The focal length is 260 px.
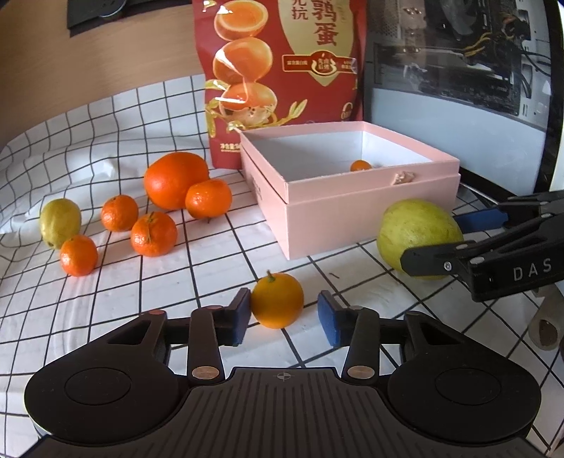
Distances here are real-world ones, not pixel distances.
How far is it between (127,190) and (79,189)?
0.258 ft

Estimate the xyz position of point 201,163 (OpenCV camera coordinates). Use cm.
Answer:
(-9.5, -8.0, 29.0)

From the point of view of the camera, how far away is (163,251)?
0.721 ft

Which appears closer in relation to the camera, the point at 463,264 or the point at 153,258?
the point at 463,264

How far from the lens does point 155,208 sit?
0.312 metres

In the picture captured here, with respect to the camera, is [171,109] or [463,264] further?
[171,109]

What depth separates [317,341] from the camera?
0.150 meters

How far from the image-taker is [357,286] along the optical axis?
0.187 metres

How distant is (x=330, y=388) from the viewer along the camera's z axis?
55mm

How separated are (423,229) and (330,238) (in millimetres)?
80

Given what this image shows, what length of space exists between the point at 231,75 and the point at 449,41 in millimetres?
327

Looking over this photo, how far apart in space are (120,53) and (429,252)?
0.500m

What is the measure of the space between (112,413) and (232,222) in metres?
0.238

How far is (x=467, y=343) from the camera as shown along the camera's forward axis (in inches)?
2.47

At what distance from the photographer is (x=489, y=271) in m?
0.091

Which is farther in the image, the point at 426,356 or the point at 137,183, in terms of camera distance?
the point at 137,183

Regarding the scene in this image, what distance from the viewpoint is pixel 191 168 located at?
0.276 meters

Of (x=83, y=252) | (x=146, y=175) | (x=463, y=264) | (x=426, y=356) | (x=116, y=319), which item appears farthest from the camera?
(x=146, y=175)

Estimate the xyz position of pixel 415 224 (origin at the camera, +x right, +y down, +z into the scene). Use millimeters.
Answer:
(89, -5, 161)

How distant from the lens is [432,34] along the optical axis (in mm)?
257

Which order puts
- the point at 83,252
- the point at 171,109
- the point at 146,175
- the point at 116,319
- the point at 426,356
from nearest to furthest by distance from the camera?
the point at 426,356 < the point at 116,319 < the point at 83,252 < the point at 146,175 < the point at 171,109

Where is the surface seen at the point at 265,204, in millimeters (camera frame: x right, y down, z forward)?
(-16, -27, 252)

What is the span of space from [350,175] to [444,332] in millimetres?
142
